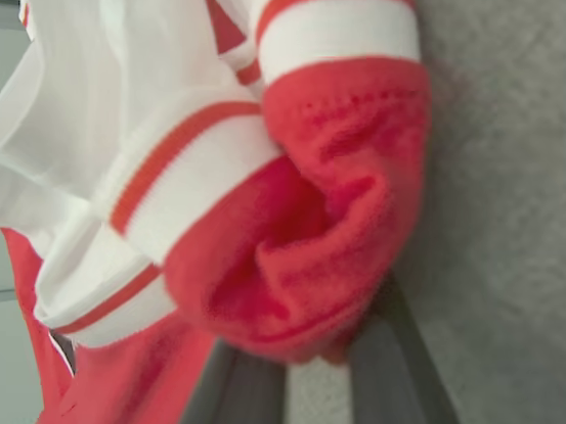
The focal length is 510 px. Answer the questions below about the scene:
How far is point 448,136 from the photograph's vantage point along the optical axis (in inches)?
3.24

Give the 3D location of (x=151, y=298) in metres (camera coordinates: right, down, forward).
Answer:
(-0.030, 0.020, 0.120)

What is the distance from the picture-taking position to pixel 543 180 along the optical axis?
70 mm

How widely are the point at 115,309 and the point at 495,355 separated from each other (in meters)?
0.084

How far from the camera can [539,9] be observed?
65 millimetres

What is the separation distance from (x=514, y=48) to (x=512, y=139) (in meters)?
0.013

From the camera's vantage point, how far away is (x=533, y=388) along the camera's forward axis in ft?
0.264

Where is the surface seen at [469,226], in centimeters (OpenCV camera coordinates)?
(3.1, 0.2, 8.3)

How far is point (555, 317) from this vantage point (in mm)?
75

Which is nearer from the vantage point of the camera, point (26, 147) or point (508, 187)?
point (508, 187)

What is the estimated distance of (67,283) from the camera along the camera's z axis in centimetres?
12.7

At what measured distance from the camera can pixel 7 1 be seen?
666 millimetres

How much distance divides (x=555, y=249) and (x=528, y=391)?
0.025 meters

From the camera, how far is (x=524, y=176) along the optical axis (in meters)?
0.073

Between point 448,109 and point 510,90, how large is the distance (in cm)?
1.1

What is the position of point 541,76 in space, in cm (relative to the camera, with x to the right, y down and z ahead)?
(3.6, -1.9, 6.7)

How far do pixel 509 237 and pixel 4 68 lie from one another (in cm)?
83.7

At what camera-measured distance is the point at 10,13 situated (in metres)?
0.680
